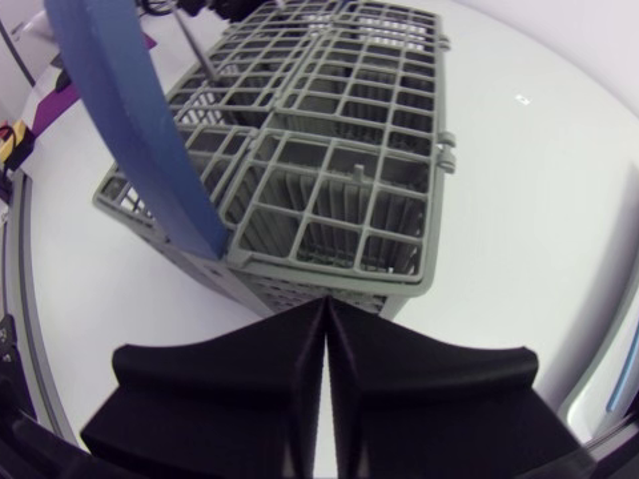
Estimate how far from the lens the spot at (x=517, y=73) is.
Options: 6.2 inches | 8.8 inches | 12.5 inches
12.5 inches
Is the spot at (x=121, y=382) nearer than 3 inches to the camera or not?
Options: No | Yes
Yes
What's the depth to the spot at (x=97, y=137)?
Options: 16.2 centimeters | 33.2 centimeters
33.2 centimeters
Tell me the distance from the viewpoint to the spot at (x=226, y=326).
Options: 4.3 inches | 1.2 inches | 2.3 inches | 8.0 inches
8.0 inches
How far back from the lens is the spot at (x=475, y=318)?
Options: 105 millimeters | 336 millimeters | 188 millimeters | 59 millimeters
188 millimeters
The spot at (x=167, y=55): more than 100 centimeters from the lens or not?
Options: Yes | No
No
